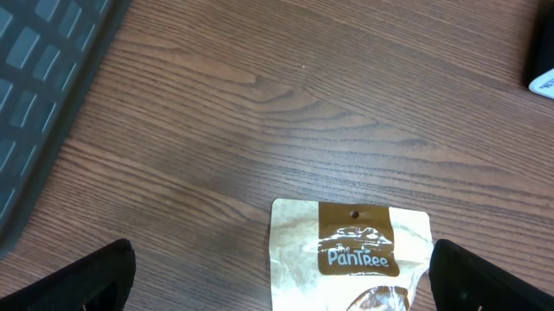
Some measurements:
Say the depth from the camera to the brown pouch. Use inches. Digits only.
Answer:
10
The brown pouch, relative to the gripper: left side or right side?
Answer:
right
